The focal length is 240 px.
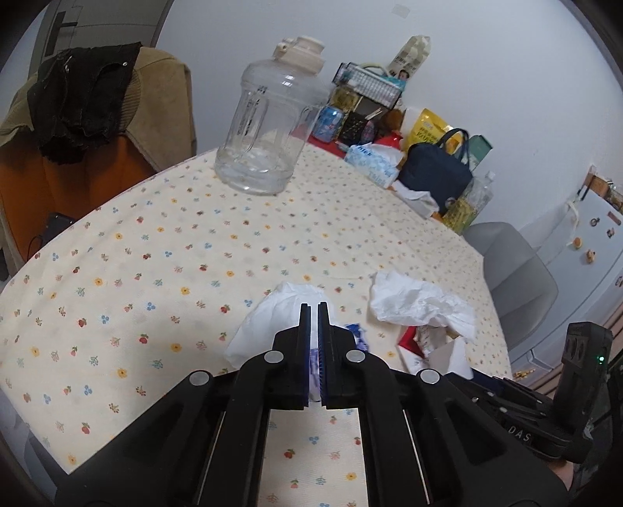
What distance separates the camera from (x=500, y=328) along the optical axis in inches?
14.72

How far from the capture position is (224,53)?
83.9 cm

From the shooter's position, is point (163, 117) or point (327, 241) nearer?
point (327, 241)

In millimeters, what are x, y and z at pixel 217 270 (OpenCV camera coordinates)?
(-86, 19, 207)

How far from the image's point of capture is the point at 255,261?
9.30 inches

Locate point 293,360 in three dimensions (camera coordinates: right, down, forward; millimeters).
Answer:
(-6, 40, 80)

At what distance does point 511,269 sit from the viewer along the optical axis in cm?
63.8

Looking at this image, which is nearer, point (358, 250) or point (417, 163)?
point (358, 250)

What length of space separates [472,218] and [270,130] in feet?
2.111

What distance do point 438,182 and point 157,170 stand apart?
75.1cm

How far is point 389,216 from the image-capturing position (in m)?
0.475

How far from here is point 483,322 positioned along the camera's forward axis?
1.157 feet

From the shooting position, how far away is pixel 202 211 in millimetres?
252

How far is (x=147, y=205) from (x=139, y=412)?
0.208 metres

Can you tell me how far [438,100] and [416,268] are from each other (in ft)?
2.810

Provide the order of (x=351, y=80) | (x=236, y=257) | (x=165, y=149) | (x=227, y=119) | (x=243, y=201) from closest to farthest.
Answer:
(x=236, y=257)
(x=243, y=201)
(x=165, y=149)
(x=351, y=80)
(x=227, y=119)

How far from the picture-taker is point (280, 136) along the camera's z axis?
0.280 m
